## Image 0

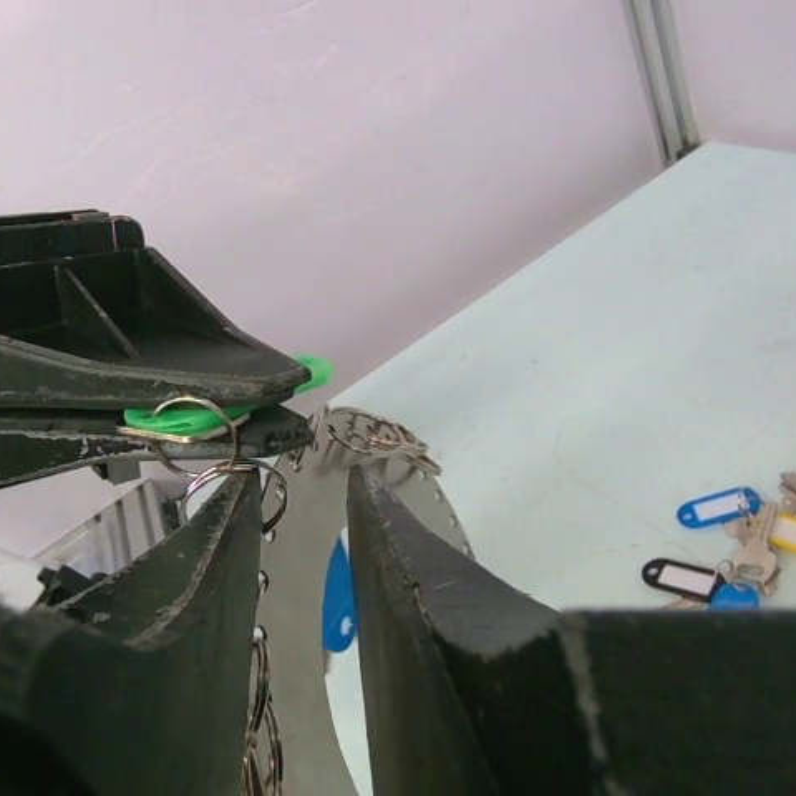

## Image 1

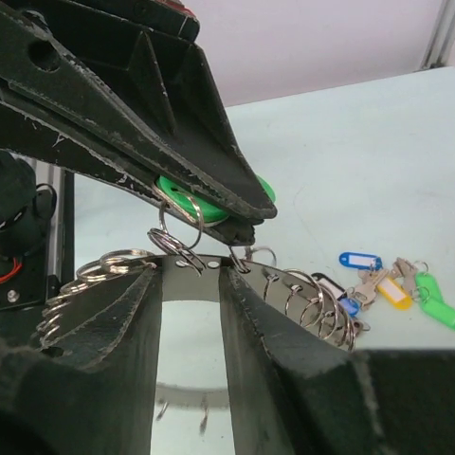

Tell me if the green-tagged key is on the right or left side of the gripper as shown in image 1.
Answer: right
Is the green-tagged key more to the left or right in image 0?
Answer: left
